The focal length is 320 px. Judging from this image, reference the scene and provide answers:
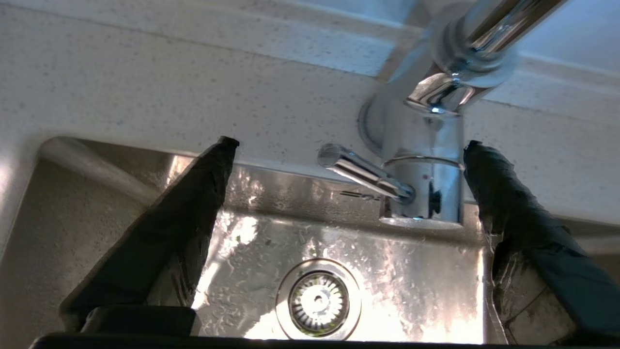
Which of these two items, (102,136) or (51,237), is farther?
(51,237)

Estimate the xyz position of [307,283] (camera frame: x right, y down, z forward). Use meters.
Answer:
(-0.002, 0.138, 0.420)

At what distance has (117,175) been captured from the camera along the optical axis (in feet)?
0.995

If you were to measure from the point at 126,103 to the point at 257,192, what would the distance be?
0.134 meters

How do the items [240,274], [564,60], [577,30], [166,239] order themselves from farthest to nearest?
[240,274] > [564,60] > [577,30] > [166,239]

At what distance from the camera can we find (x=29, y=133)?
0.216 meters

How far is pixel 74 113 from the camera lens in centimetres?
22.3

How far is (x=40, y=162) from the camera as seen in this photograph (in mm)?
224

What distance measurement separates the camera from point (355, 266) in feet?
1.412

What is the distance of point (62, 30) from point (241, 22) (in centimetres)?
13.4

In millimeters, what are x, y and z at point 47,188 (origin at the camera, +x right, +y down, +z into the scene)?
(-195, 6, 235)

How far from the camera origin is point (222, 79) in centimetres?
23.9

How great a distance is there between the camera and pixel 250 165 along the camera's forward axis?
235 millimetres

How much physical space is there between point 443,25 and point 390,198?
0.277 feet

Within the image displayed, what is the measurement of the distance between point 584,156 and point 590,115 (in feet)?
0.116

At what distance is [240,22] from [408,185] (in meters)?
0.161

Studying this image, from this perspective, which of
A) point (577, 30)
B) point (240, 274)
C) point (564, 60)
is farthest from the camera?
point (240, 274)

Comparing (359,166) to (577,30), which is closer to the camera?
(359,166)

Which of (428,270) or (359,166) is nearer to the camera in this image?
(359,166)

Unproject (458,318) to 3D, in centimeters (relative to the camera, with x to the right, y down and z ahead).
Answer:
(20.6, 19.0, 43.4)

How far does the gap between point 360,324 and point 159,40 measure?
0.392m

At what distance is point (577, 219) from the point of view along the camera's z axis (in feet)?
0.872

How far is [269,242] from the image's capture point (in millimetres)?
423
